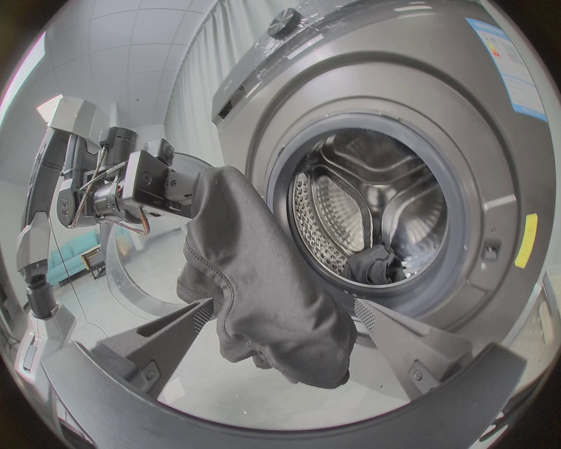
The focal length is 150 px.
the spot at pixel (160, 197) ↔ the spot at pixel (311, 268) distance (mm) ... 320
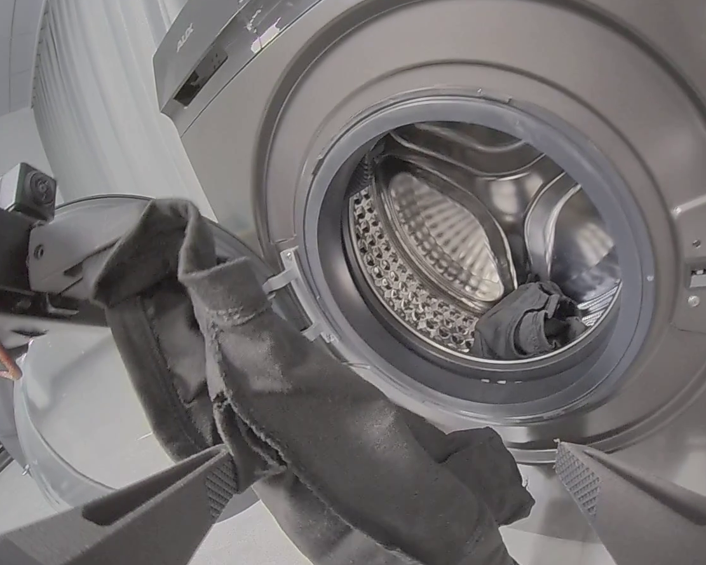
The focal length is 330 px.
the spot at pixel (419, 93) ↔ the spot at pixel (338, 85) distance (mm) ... 74
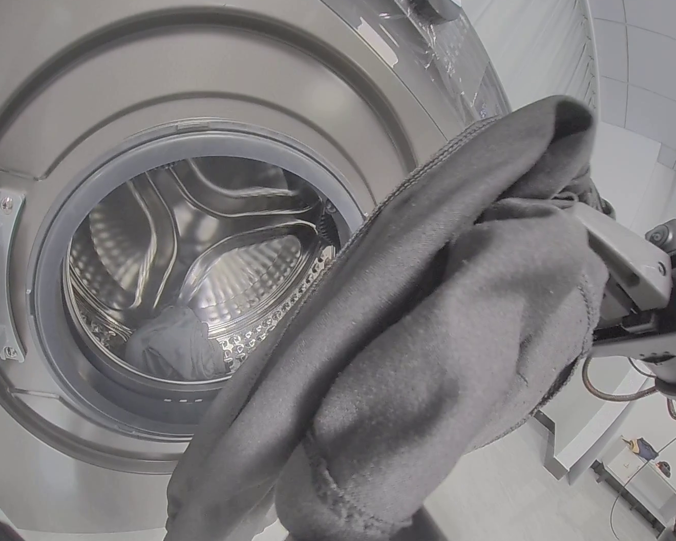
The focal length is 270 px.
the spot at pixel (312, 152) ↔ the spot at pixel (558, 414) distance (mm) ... 2770
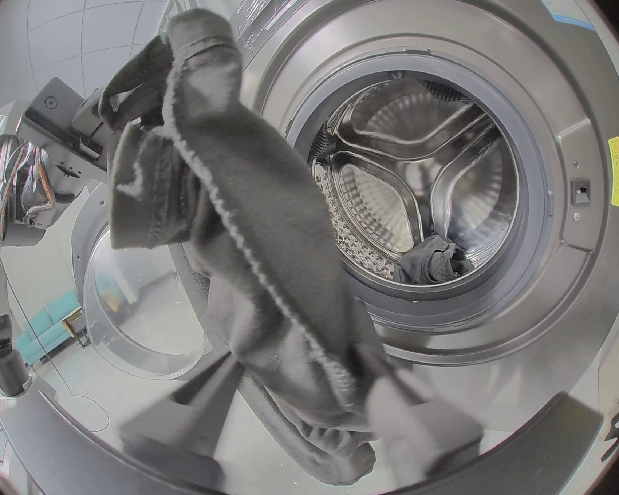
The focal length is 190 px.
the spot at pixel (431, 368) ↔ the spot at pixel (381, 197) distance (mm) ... 399
